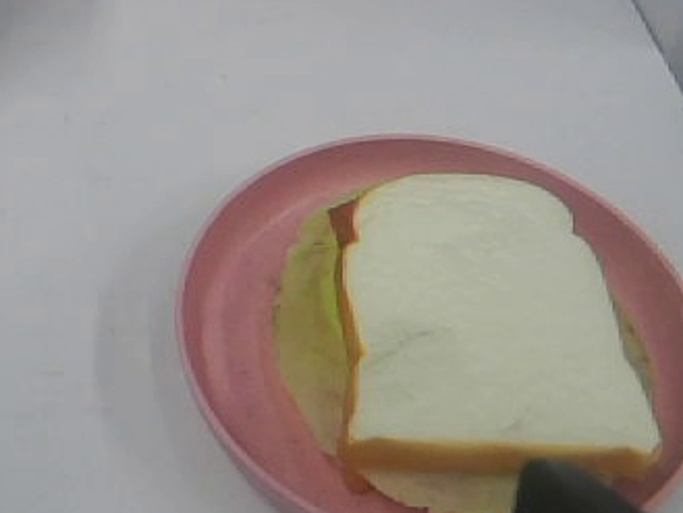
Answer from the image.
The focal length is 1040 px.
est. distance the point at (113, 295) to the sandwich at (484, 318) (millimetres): 159
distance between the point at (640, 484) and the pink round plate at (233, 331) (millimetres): 164
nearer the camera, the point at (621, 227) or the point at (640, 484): point at (640, 484)
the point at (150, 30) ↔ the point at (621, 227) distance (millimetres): 272
